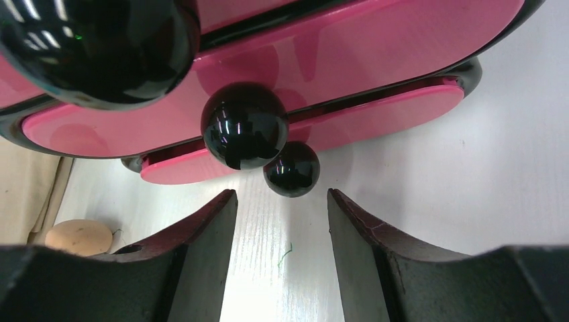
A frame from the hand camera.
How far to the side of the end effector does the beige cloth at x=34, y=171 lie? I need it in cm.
19.4 left
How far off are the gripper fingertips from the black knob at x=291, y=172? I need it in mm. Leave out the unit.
15
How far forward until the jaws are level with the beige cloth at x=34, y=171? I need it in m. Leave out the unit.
0.055
